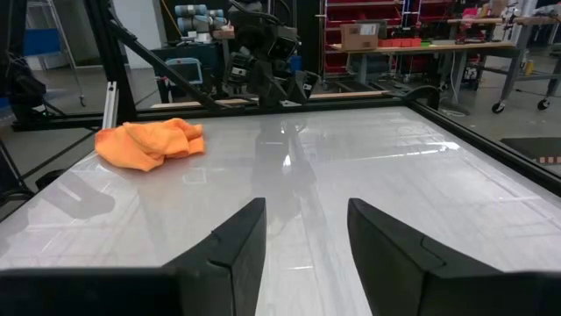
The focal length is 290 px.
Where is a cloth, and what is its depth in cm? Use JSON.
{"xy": [135, 146], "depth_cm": 47.5}
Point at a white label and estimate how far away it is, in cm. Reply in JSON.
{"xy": [366, 27], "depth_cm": 297.9}
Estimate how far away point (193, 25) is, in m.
2.880
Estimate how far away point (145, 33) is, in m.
4.107
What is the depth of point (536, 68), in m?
3.412
